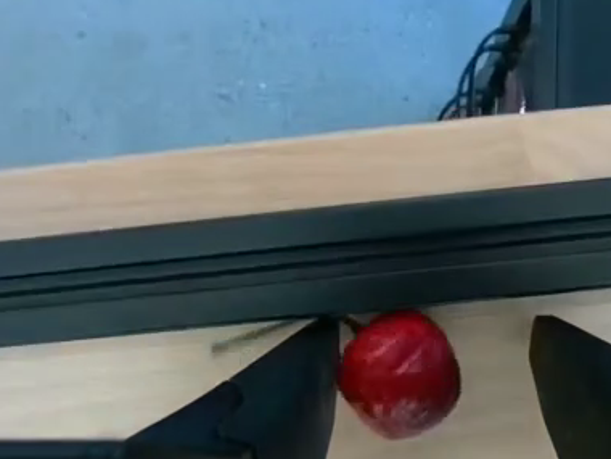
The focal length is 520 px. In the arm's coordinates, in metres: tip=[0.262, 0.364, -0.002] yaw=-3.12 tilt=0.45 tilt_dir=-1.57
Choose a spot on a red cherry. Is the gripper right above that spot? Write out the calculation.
Red cherry: pixel (401, 374)
Going straight down, the gripper lands at: (422, 338)
Gap right in the picture: about -0.005 m
Gap up in the picture: about -0.005 m
Picture right, in the arm's axes = (cos(yaw), sin(yaw)) = (cos(-3.12), sin(-3.12)) = (-1.000, -0.022)
Picture up, in the arm's axes = (-sin(yaw), cos(yaw)) = (0.022, -1.000)
Move = gap right * picture right + gap up * picture up = -0.005 * (-1.000, -0.022) + (-0.005) * (0.022, -1.000) = (0.005, 0.005) m
New position = tip + move = (0.262, 0.364) + (0.005, 0.005) = (0.267, 0.369) m
Length of the move = sqrt(0.005^2 + 0.005^2) = 0.007 m
Lined up (within 0.02 m)? 0.007 < 0.02, so yes
